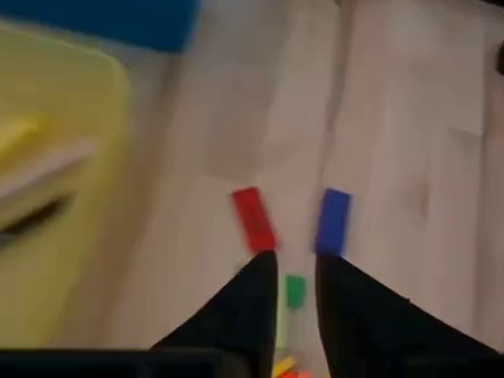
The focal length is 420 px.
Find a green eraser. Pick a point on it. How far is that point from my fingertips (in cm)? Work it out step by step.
Where the fingertips would meet: pixel (304, 275), depth ≈ 11.0 cm
Green eraser: pixel (295, 292), depth ≈ 28.5 cm
Ahead = object depth − fingertip depth = 28.5 − 11.0 = 17.5 cm
Right of the fingertips ≈ 1.0 cm
Down from the fingertips ≈ 4.3 cm
Straight-line distance = √(ahead² + right² + down²) = √(17.5² + 1.0² + 4.3²) = 18.0 cm
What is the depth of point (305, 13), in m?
0.383
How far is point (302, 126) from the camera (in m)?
0.338
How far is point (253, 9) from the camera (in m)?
0.375
